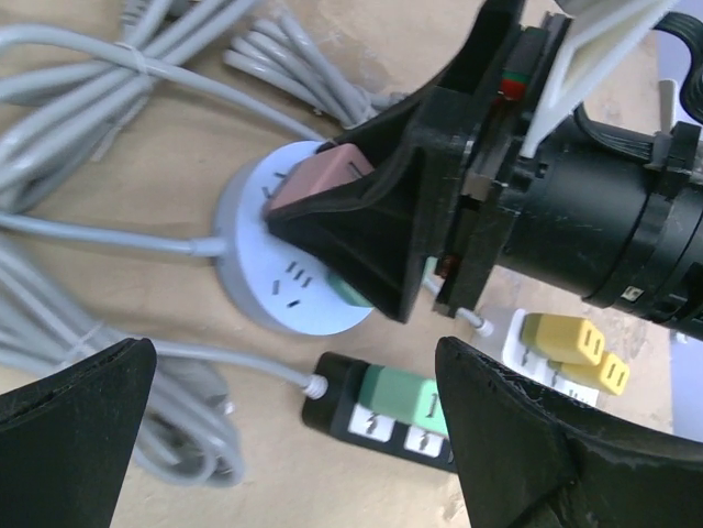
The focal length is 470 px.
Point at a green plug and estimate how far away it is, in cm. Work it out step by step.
Location: (398, 395)
Edges: (400, 421), (416, 375)
Size in pixels = √((416 - 400)² + (421 - 375)²) = 49 px
True size ≈ 2.5 cm
Depth = focal length × true size / size in pixels = 470 × 2.5 / 49 = 24.0 cm
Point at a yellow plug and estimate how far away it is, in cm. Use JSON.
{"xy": [564, 338], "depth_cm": 34.3}
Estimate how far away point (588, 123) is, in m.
0.142
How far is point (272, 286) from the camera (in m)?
0.243
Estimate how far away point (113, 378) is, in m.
0.119
